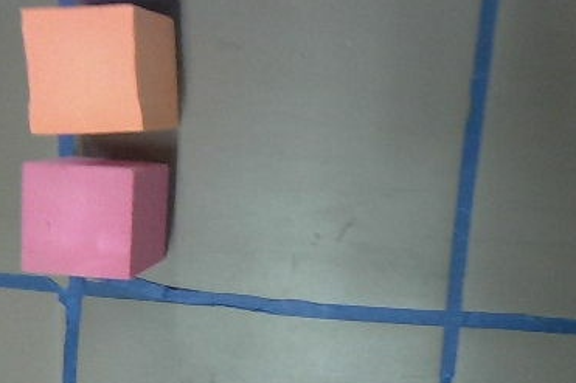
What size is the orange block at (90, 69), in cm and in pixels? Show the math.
Physical span: about 7.5 cm
Endpoints: (28, 72), (176, 66)
Apparent span = sqrt((176 - 28)^2 + (72 - 66)^2) = 148 px
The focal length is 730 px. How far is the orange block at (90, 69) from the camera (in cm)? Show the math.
Distance = focal length * physical span / apparent span = 730 * 7.5 / 148 = 37.0 cm
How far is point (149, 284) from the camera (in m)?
0.444
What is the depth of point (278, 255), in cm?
43.8
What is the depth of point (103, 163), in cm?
39.8
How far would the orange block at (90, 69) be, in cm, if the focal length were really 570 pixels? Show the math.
Distance = focal length * physical span / apparent span = 570 * 7.5 / 148 = 28.9 cm
